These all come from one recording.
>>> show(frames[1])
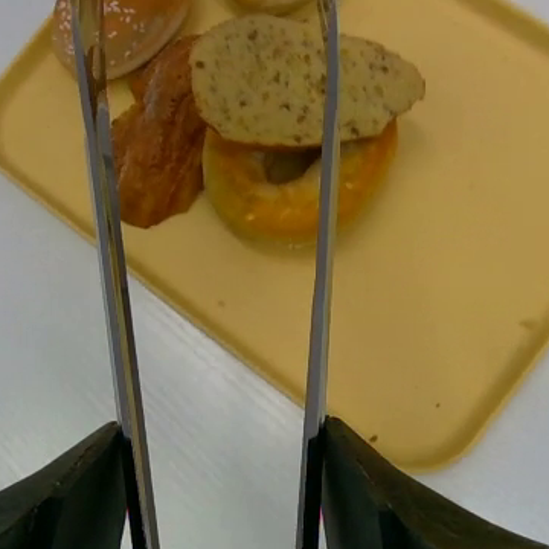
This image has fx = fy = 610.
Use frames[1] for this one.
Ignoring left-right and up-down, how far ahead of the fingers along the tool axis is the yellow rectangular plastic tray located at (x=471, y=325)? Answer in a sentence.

It's 11.2 cm.

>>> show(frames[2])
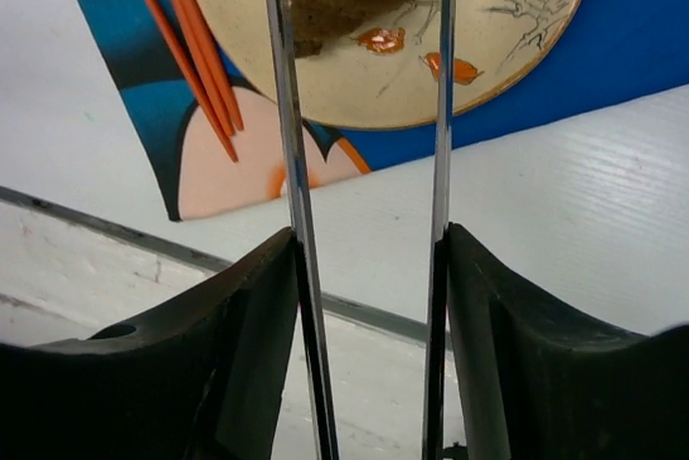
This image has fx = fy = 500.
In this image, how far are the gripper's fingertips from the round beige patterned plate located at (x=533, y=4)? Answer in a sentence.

It's 14.2 cm.

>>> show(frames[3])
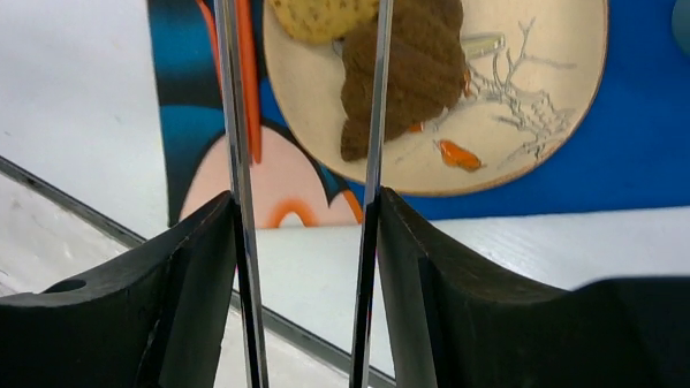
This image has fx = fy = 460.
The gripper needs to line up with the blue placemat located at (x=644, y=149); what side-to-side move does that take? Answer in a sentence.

My estimate is 19.7 cm right.

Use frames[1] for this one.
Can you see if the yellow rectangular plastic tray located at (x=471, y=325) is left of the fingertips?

no

